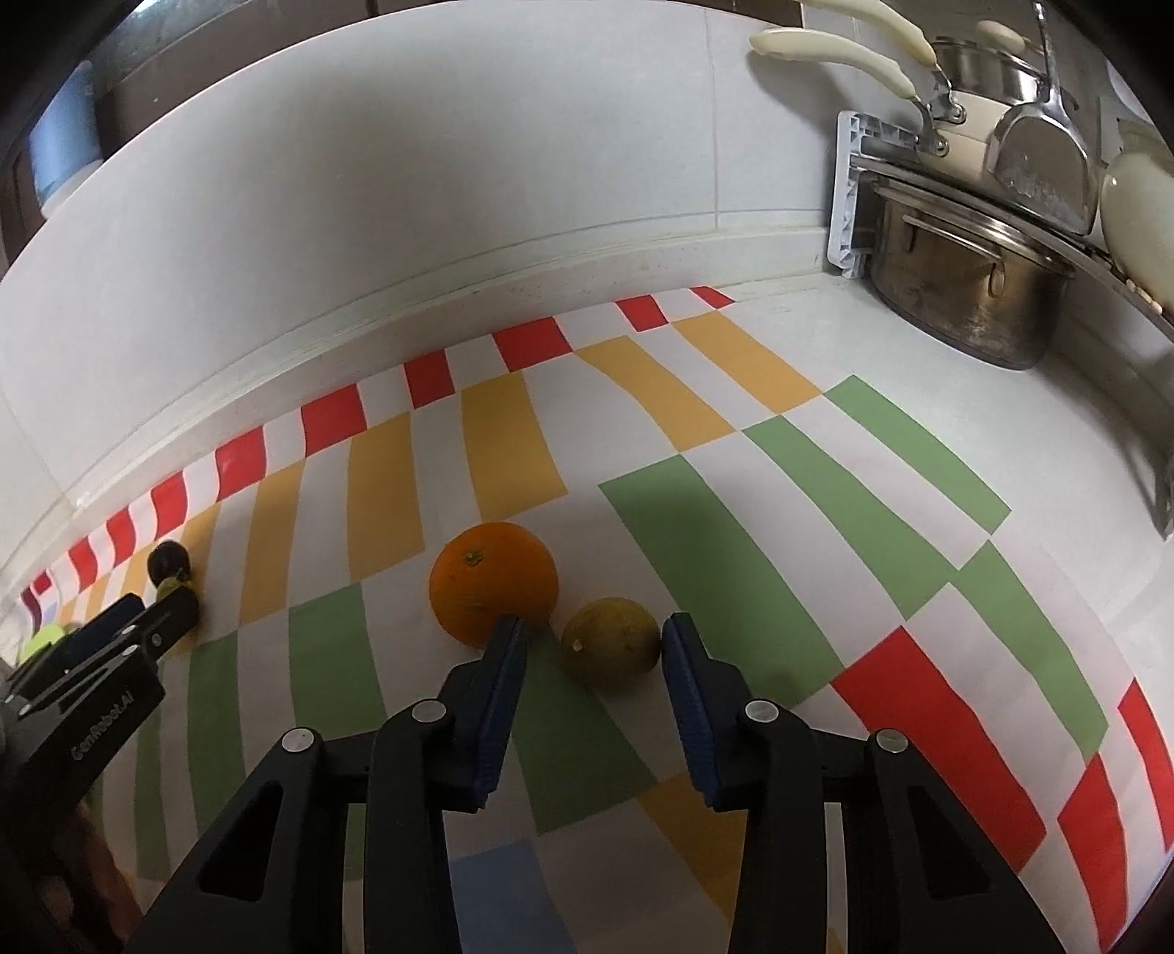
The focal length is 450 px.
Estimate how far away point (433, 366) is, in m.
0.259
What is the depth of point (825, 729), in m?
0.113
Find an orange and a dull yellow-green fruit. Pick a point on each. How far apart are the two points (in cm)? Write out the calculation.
Orange: pixel (494, 582), depth ≈ 12.6 cm
Dull yellow-green fruit: pixel (611, 643), depth ≈ 11.9 cm
Gap across the image ≈ 3.7 cm
Depth gap = 12.6 - 11.9 = 0.7 cm
Total distance = sqrt(gap across the image^2 + depth gap^2) = sqrt(3.7^2 + 0.7^2) = 3.8 cm
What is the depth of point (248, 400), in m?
0.224
